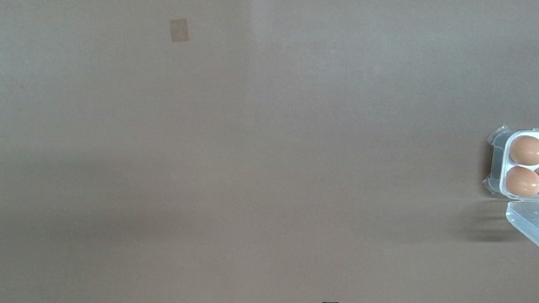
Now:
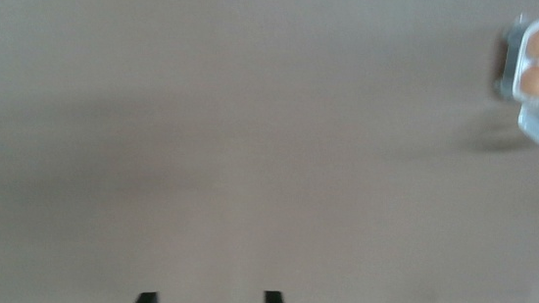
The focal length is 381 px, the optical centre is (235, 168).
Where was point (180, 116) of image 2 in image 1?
[204, 186]
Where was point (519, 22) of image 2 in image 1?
[502, 131]
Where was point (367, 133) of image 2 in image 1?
[371, 216]
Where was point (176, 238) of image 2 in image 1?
[185, 302]
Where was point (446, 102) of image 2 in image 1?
[441, 193]
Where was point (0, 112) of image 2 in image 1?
[39, 169]
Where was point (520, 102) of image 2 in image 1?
[507, 198]
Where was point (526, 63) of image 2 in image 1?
[510, 165]
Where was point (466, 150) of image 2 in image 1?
[460, 238]
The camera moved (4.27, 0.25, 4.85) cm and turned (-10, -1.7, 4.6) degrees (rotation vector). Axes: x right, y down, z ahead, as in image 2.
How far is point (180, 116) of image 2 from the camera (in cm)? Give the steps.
Same point in image 1: (204, 186)
Lens distortion: small
Corrected for the turn = (204, 186) rotated by (10, 1.7, -4.6) degrees = (214, 121)
Disparity in x = 214 - 180 = 34 px
Pixels from centre = 214 - 235 = -21 px
Depth = (focal length × move right - pixels from centre × move ahead) / disparity = (381 × 4.27 - (-21) × 4.85) / 34 = (1626.87 - (-101.85)) / 34 = 1728.72 / 34 = 50.8 cm
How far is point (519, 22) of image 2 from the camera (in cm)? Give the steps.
Same point in image 1: (502, 131)
Lens distortion: small
Corrected for the turn = (502, 131) rotated by (10, 1.7, -4.6) degrees = (523, 37)
Disparity in y = 37 - 22 = 15 px
Pixels from centre = 37 - 168 = -131 px
Depth = (focal length × move down - pixels from centre × move ahead) / disparity = (381 × 0.25 - (-131) × 4.85) / 15 = (95.25 - (-635.35)) / 15 = 730.6 / 15 = 48.7 cm
